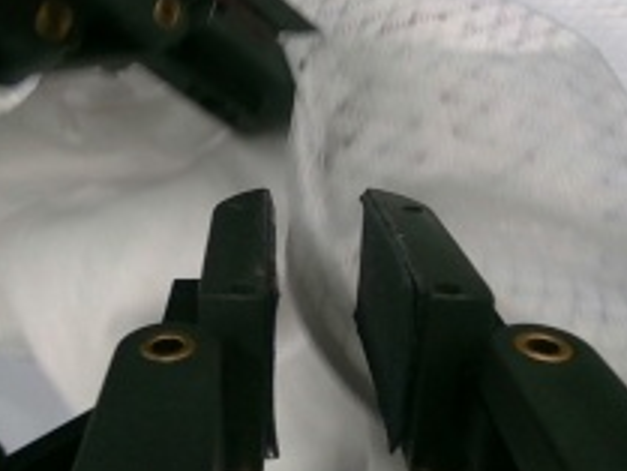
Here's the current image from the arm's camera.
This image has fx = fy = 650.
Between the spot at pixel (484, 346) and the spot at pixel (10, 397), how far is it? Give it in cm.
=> I'd say 18.9 cm.
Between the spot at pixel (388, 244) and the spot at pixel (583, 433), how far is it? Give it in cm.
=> I'd say 3.5 cm.
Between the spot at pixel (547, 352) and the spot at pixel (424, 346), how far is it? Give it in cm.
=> I'd say 1.3 cm.
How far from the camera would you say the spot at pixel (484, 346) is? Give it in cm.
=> Around 7.3 cm.
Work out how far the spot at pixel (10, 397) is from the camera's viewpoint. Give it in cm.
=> 21.2 cm or so.
